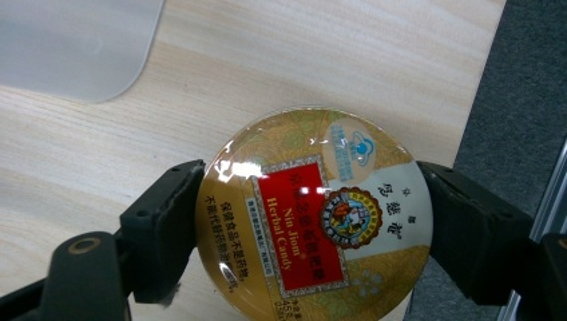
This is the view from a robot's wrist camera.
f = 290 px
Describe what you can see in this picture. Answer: A round, mostly gold tin of Nin Jiom Herbal Candy sits between two black gripper fingers above a light wooden surface, with part of a translucent plastic item at the upper left and a dark grey area on the right.
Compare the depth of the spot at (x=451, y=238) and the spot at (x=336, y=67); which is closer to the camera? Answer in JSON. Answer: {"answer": "spot at (x=451, y=238)"}
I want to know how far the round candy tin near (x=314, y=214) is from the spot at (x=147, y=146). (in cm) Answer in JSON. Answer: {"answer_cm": 10.4}
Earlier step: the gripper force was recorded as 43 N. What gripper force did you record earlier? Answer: 43 N
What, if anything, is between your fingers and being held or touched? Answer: A round tin of herbal candy.
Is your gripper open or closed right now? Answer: It is partly open, with its fingers apart on either side of an object.
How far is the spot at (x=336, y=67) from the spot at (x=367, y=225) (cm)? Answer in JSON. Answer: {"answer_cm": 8.9}
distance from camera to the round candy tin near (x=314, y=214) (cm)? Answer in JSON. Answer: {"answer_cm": 7.4}
